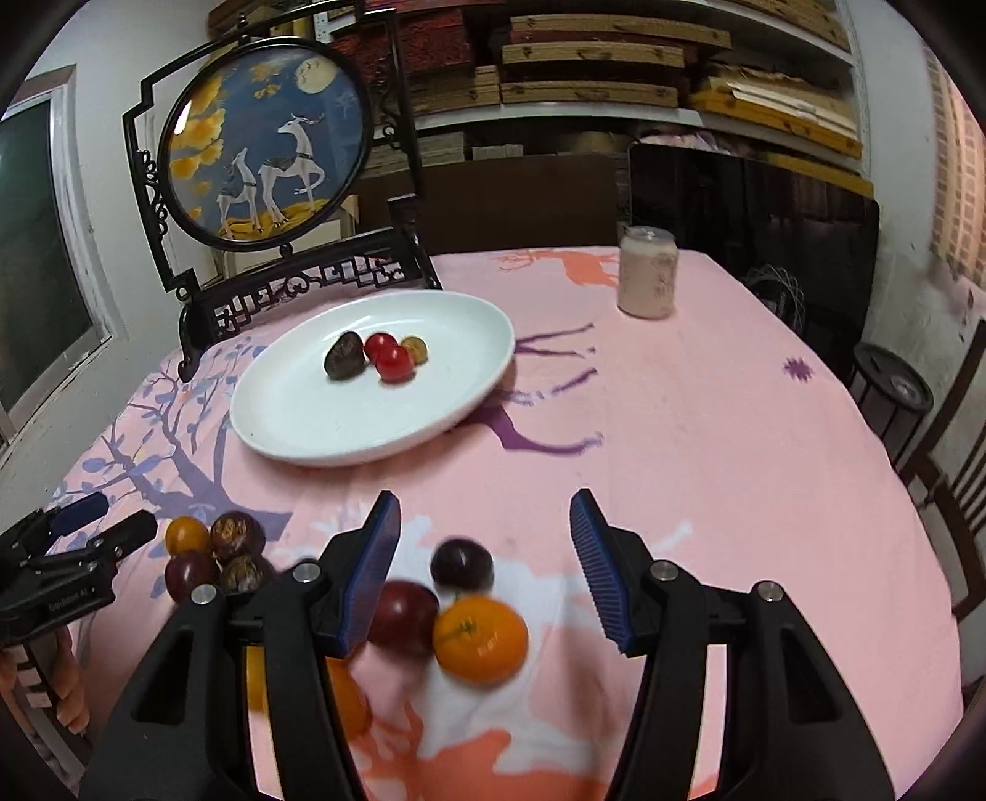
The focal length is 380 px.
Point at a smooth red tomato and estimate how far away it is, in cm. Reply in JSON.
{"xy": [395, 365], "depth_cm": 30.7}
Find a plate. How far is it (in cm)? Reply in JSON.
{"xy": [296, 415], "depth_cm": 29.7}
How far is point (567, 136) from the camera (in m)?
0.955
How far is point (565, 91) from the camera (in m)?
0.806
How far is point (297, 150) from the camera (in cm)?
36.3
